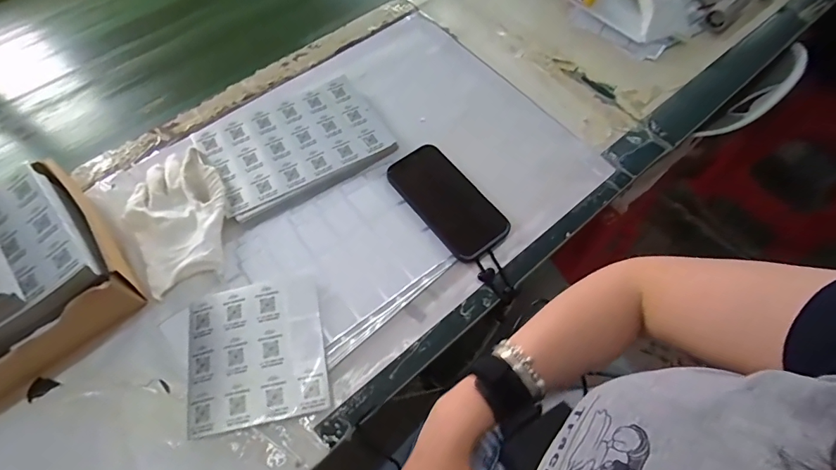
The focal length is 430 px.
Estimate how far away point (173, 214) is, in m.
0.47
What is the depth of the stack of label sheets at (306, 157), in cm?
52.5
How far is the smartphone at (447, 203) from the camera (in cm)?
50.0
